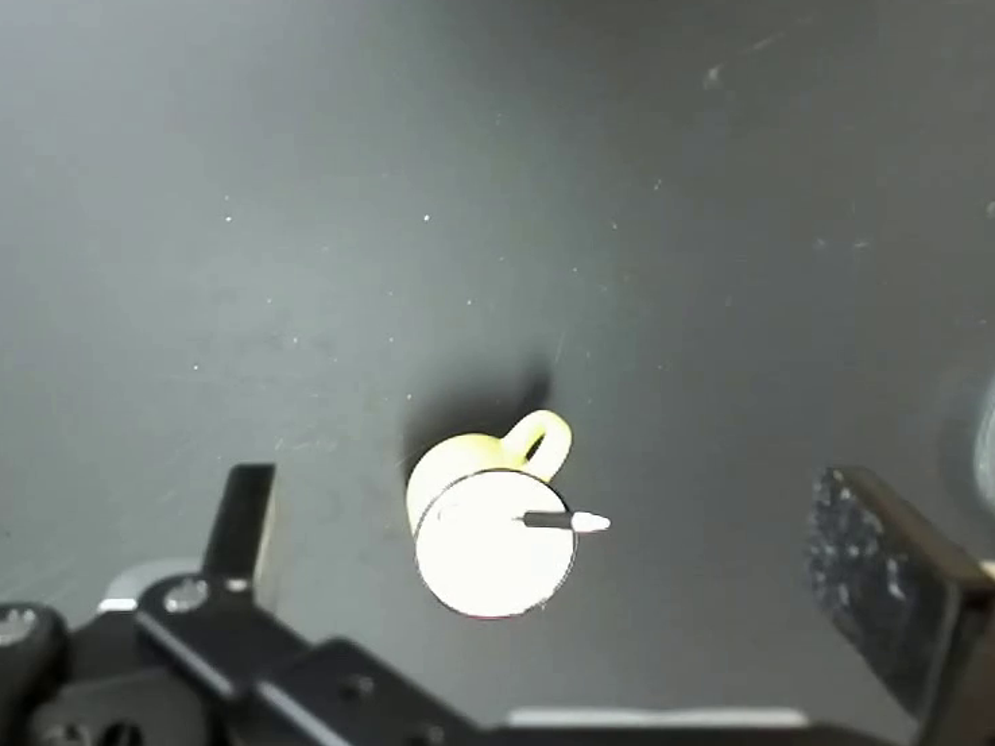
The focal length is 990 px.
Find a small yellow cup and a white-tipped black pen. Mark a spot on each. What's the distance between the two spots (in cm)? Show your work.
Small yellow cup: at (469, 460), depth ≈ 59.5 cm
White-tipped black pen: at (577, 521), depth ≈ 61.1 cm
Offset in the image plane ≈ 7.8 cm
Depth offset = 61.1 - 59.5 = 1.6 cm
Total distance = √(offset in the image plane² + depth offset²) = √(7.8² + 1.6²) = 8.0 cm
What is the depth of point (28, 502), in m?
0.638
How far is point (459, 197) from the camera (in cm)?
60.5
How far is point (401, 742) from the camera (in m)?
0.085
